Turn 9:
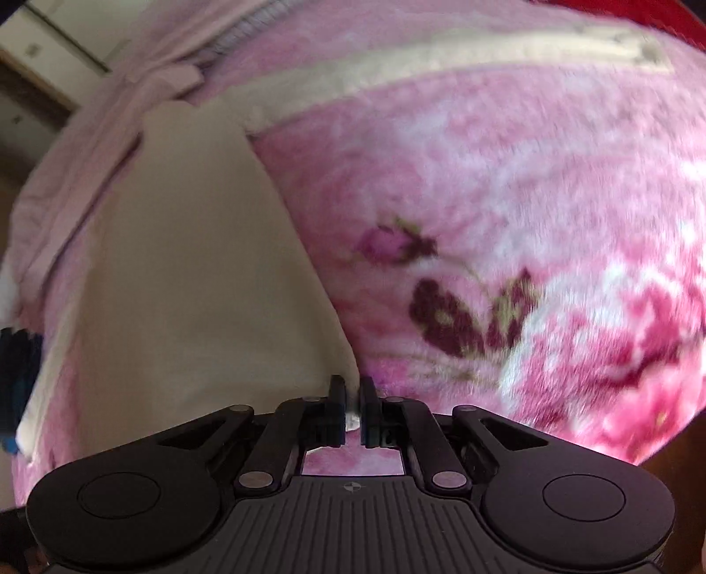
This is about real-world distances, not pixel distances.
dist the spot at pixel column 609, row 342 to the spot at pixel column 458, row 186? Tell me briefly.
That's roughly 13.3 cm.
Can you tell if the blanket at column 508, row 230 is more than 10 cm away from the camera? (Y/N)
Y
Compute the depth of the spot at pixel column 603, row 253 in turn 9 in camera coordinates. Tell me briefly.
Roughly 14.2 cm from the viewpoint.
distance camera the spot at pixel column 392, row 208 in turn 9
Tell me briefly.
It's 21.2 cm away.
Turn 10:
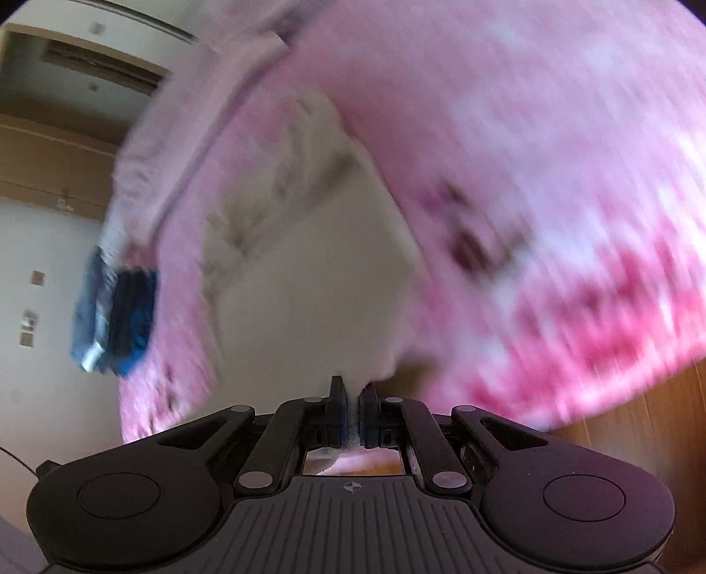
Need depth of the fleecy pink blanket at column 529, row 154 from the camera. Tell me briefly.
Around 22.7 cm.
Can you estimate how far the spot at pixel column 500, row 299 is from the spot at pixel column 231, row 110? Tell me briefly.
I get 74.4 cm.
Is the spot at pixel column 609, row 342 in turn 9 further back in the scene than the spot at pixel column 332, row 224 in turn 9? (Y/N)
N
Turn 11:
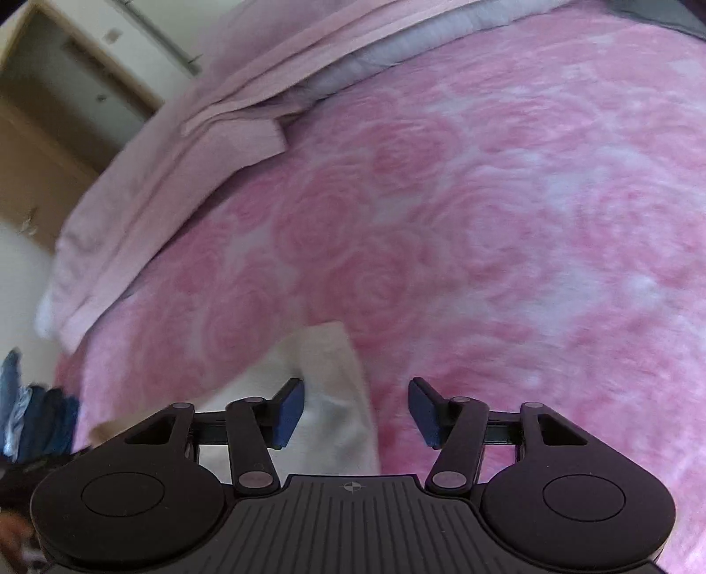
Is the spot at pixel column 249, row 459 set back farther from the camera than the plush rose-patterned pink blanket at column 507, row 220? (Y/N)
N
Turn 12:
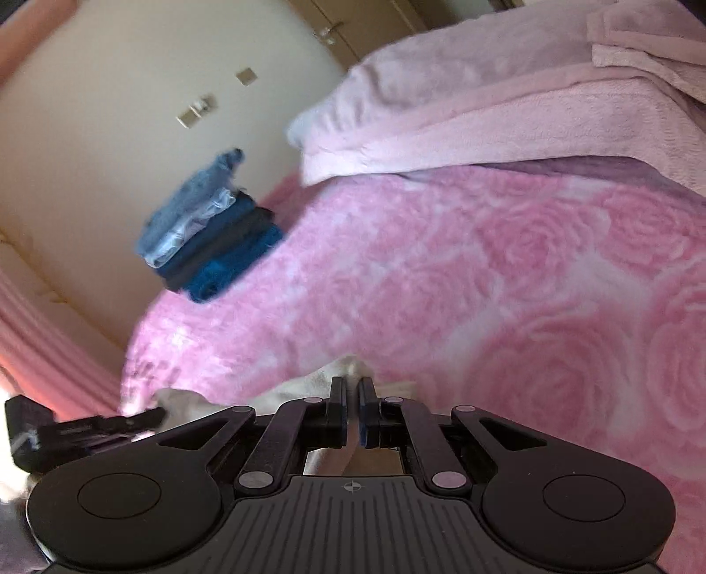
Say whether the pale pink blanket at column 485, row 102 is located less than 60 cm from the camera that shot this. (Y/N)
Y
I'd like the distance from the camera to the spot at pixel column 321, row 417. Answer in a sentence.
The camera is 9.9 cm from the spot at pixel column 321, row 417.
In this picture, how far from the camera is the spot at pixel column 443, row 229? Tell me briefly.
34.6 cm, roughly.
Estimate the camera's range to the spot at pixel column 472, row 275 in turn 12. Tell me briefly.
Its depth is about 27.7 cm.
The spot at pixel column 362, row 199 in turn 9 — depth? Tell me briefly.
It's about 22.5 cm away.
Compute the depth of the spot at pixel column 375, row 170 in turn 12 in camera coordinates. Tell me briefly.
The depth is 53.9 cm.
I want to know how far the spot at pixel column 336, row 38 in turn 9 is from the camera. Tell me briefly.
Maybe 35.3 cm.
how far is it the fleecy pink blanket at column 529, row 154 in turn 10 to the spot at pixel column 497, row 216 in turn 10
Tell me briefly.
Approximately 6.6 cm.
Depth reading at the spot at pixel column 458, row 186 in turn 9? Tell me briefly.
Maybe 19.6 cm.
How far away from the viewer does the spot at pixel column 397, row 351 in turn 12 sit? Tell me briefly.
The depth is 27.2 cm.
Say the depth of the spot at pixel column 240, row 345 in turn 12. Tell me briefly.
Maybe 43.4 cm.
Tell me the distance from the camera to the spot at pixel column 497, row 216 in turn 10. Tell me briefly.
Looks like 24.3 cm.
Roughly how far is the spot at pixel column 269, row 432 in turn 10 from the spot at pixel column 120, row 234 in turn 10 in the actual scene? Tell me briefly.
Roughly 123.2 cm.
